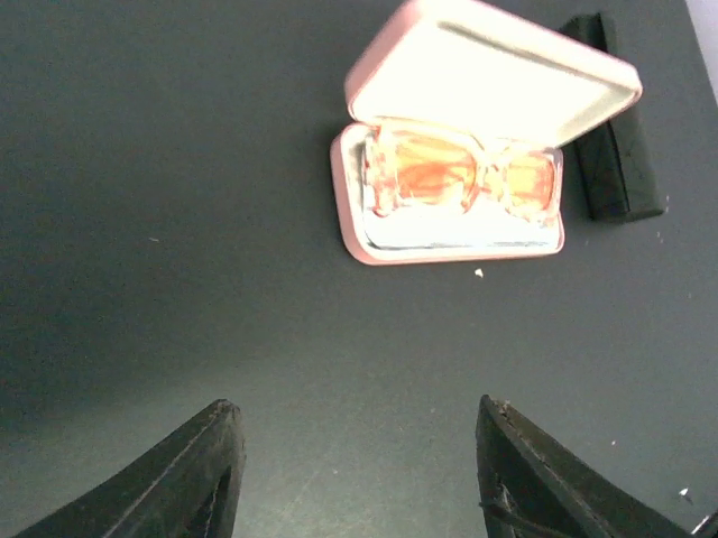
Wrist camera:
How far ahead of your fingertips is the pink case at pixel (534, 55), counting only the way the gripper faces? Use inches.
Answer:
5.7 inches
For the next grasp on the pink case, shift left or shift right?
Answer:
right
Looking through the gripper camera, what's the vertical distance between the gripper's aim line and the pink case? Use inches.
Answer:
up 2.9 inches
